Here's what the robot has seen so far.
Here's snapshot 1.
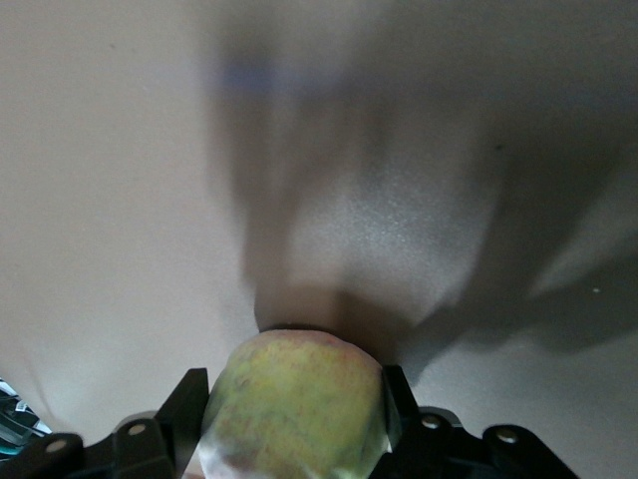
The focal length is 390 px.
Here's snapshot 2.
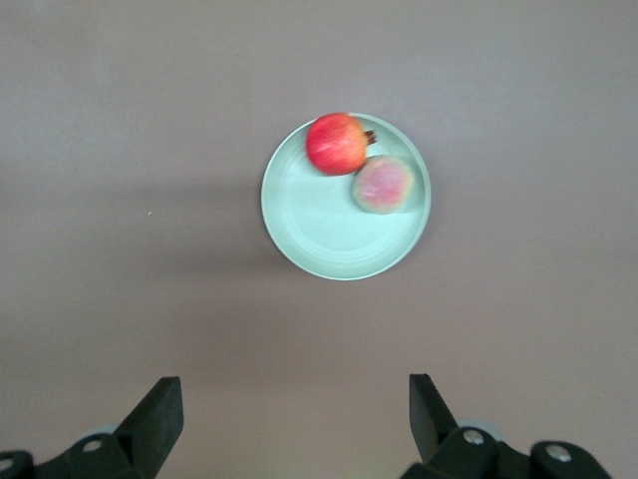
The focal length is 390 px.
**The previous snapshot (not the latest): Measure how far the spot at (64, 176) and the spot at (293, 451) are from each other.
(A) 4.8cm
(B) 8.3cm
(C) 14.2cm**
C

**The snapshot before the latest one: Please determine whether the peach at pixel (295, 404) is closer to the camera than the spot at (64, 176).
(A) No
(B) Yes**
B

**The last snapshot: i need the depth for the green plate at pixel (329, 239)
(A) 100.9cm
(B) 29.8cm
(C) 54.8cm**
C

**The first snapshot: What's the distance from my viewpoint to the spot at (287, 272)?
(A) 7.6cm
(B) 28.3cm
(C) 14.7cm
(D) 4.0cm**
C

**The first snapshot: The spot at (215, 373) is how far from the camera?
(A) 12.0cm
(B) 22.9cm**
B

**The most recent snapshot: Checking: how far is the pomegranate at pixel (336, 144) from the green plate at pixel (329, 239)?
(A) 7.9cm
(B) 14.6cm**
B

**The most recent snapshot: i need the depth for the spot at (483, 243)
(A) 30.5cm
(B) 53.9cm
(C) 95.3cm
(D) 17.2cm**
B

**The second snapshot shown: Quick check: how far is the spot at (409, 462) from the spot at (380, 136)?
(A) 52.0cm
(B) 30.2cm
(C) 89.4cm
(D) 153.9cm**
A

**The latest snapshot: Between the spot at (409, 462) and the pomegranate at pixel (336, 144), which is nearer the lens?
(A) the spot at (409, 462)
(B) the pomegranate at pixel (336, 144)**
B

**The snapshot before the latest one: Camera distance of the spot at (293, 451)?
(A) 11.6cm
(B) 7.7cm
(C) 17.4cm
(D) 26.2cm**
A

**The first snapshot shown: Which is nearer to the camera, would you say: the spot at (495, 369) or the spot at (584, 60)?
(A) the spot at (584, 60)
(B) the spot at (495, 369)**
A

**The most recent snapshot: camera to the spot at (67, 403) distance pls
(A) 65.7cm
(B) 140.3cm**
A

